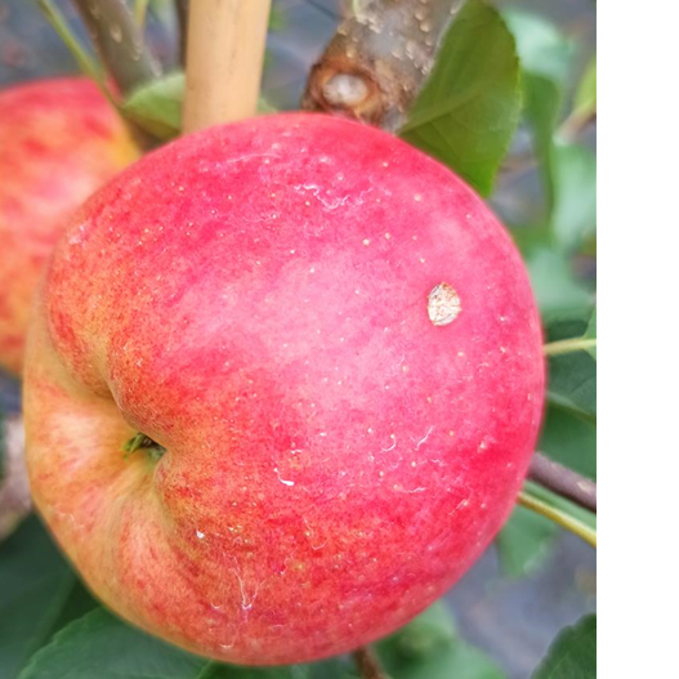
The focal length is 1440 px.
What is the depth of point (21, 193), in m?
0.268
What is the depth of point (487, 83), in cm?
21.7
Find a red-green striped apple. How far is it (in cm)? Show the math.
Pixel: (280, 389)
Endpoints: (179, 644), (376, 130)
Span in the image = √((376 − 179)² + (644 − 130)²) = 550 px
True span ≈ 7.0 cm
Distance from the camera = focal length × true span / span in the image = 1440 × 7.0 / 550 = 18.3 cm
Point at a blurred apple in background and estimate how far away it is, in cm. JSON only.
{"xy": [9, 202], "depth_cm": 26.8}
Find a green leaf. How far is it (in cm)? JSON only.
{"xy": [9, 624], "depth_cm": 28.2}
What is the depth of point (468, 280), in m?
0.185
